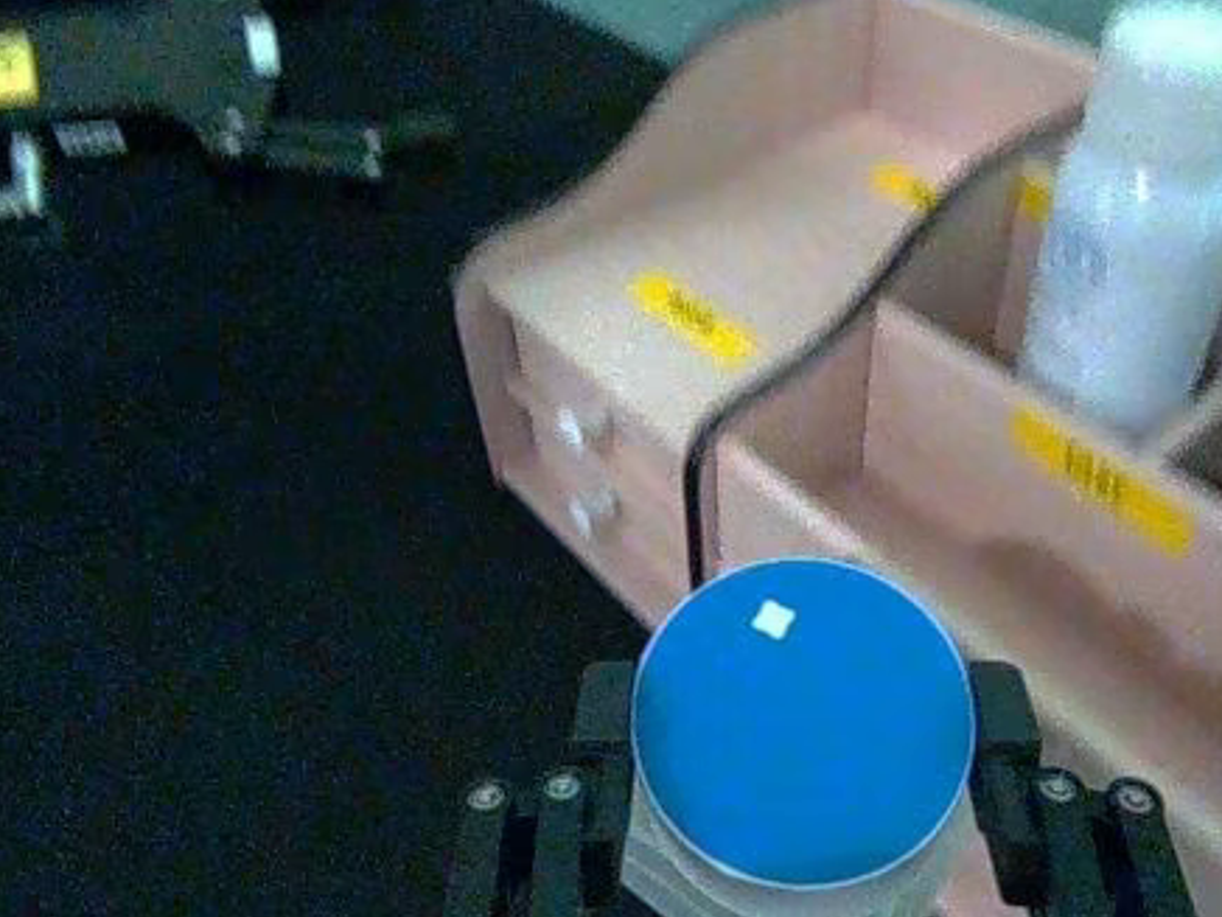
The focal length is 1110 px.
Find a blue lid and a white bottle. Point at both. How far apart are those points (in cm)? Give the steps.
Blue lid: at (802, 713), depth ~ 15.4 cm
White bottle: at (1153, 203), depth ~ 23.6 cm
Gap across the image ~ 11.5 cm
Depth gap = 23.6 - 15.4 = 8.2 cm
Distance = sqrt(gap across the image**2 + depth gap**2) = sqrt(11.5**2 + 8.2**2) = 14.1 cm
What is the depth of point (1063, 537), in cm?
27.7
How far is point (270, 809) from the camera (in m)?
0.300
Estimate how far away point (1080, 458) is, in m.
0.261
